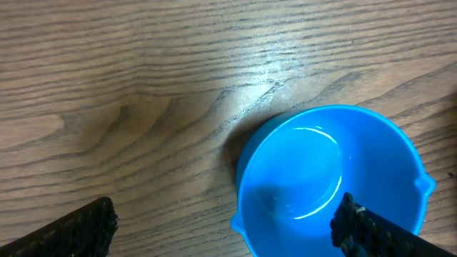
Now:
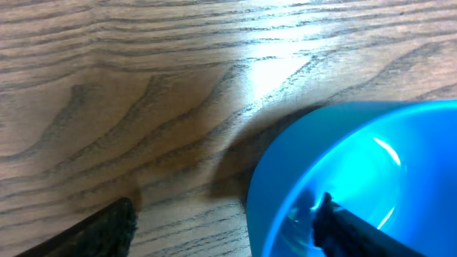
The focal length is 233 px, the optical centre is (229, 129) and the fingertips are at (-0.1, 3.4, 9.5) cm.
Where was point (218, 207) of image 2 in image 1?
[216, 186]
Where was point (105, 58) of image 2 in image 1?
[142, 88]
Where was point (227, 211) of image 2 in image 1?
[222, 189]
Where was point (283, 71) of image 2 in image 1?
[256, 93]
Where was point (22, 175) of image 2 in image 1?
[86, 165]
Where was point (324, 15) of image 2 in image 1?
[281, 56]
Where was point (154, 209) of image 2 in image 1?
[172, 188]
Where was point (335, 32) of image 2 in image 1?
[289, 67]
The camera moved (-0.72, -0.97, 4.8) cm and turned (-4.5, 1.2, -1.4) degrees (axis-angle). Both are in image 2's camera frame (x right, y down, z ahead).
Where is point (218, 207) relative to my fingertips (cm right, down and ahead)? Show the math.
In image 1: (216, 186)
Lens distortion: small
Without the rotation = (216, 186) rotated by (4.5, -1.2, 1.4) degrees = (210, 167)
Shift in y = 167 − 207 = -40 px
Pixels from centre = 167 − 129 = 38 px
Depth = (focal length × move down − pixels from centre × move ahead) / shift = (233 × (-0.97) − 38 × 4.8) / (-40) = (-226.01 − 182.4) / (-40) = -408.41 / (-40) = 10.2 cm
Right of the camera = (x − centre x) × depth / focal length = (218 − 229) × 10.2 / 233 = -0.5 cm
Down from the camera = (y − centre y) × depth / focal length = (207 − 129) × 10.2 / 233 = 3.4 cm
Offset = (right, down, depth) − fingertips = (-0.5, 3.4, 10.2) − (-0.1, 3.4, 9.5) = (-0.4, 0.0, 0.7) cm
Between the fingers? maybe
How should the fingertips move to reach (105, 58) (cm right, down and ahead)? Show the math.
In image 1: (142, 88)
Lens distortion: small
Without the rotation = (142, 88) rotated by (4.5, -1.2, 1.4) degrees = (136, 66)
Shift in x = 136 − 105 = 31 px
Pixels from centre = 136 − 229 = -93 px
Depth = (focal length × move right − pixels from centre × move ahead) / shift = (233 × (-0.72) − (-93) × 4.8) / 31 = (-167.76 − (-446.4)) / 31 = 278.64 / 31 = 9.0 cm
Right of the camera = (x − centre x) × depth / focal length = (105 − 229) × 9.0 / 233 = -4.8 cm
Down from the camera = (y − centre y) × depth / focal length = (58 − 129) × 9.0 / 233 = -2.7 cm
Offset = (right, down, depth) − fingertips = (-4.8, -2.7, 9.0) − (-0.1, 3.4, 9.5) = (-4.7, -6.1, -0.5) cm
Between the fingers? no
